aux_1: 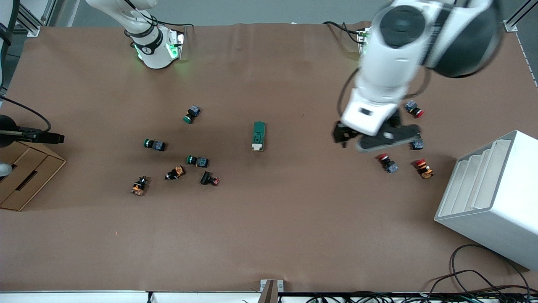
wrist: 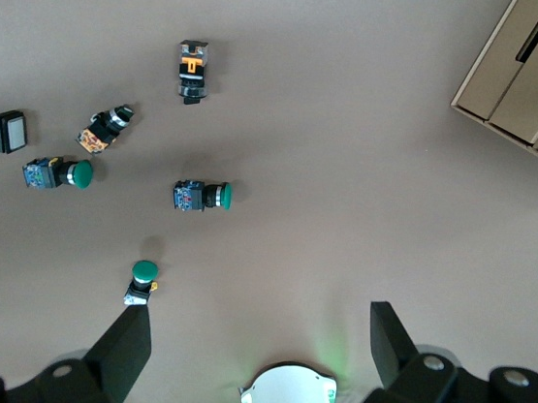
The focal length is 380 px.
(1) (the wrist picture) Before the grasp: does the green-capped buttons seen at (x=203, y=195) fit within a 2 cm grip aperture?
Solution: no
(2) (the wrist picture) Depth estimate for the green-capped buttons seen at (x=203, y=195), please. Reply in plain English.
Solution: It's roughly 53.0 cm from the lens.
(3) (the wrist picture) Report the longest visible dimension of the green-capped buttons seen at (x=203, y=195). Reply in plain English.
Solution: It comes to about 8.2 cm.
